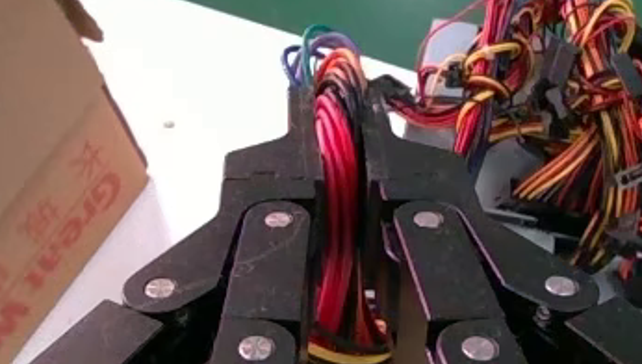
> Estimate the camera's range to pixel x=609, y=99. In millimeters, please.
387
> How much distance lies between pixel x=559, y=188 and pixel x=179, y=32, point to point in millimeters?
466
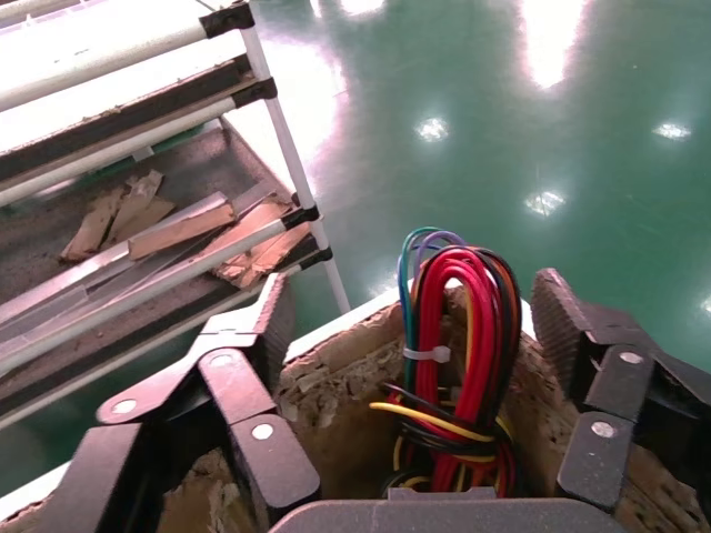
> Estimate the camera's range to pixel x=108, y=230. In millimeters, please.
1216
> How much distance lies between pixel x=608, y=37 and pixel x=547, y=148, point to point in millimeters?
986
